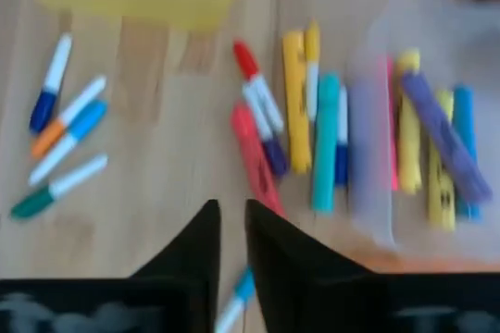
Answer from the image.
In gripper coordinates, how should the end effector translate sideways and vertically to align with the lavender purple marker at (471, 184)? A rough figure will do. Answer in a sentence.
To line the gripper up with the lavender purple marker at (471, 184) in its own frame, it should move 20 centimetres right and 5 centimetres down.
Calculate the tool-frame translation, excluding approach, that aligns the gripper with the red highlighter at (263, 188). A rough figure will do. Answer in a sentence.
Aligning the claw with the red highlighter at (263, 188) in the gripper's frame takes 3 centimetres right and 5 centimetres down.
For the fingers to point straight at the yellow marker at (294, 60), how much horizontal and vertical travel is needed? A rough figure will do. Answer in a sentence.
Jog 6 centimetres right and 5 centimetres up.
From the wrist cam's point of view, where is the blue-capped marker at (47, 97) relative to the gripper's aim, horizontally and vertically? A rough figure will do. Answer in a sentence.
15 centimetres left and 2 centimetres up should do it.
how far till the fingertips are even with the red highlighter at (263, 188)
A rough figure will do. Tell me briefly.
Something like 14 centimetres.
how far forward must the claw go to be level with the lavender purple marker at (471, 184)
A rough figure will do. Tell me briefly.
Roughly 13 centimetres ahead of the tips.
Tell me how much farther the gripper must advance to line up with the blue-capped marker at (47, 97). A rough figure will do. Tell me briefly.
16 centimetres in the pointing direction.
